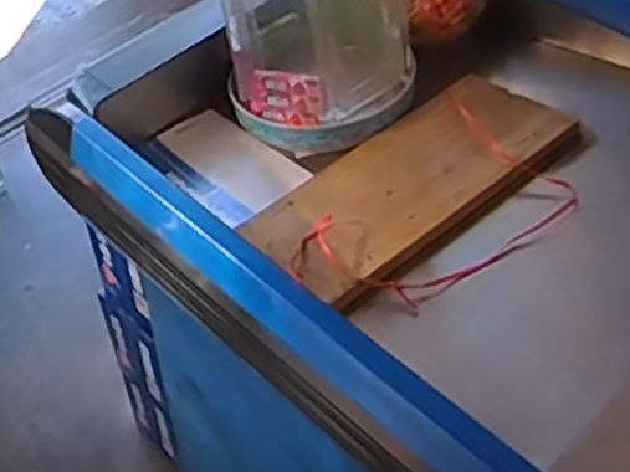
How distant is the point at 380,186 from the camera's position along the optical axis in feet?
2.896

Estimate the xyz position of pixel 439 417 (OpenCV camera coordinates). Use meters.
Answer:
(0.088, 0.132, 0.667)

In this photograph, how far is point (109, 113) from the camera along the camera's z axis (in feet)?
3.257

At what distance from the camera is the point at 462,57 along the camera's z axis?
1.047 meters

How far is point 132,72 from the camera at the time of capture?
944 mm

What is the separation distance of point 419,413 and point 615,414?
22.4 centimetres

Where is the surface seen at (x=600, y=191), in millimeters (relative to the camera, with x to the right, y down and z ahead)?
(265, -43, 866)

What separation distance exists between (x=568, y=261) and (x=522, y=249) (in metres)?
0.044

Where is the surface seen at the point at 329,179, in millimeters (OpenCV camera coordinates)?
(12, -58, 892)

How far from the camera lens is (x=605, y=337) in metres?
0.828

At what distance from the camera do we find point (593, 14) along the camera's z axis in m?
0.987

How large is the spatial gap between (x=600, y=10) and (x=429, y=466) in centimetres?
56.2

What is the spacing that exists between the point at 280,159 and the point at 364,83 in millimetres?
131

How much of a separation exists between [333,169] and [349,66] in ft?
0.535

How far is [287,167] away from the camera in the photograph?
94.5 centimetres

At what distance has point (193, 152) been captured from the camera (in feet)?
3.202

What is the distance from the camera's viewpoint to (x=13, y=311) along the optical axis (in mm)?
1775

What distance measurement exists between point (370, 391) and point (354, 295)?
0.115 metres
